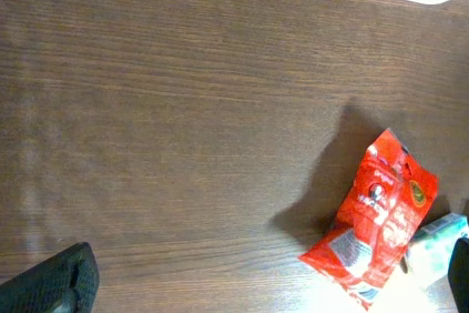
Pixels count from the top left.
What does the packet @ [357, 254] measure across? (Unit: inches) around 3.0 in
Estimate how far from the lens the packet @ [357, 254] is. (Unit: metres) around 0.339 m
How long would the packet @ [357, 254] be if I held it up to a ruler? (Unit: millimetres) around 144 mm
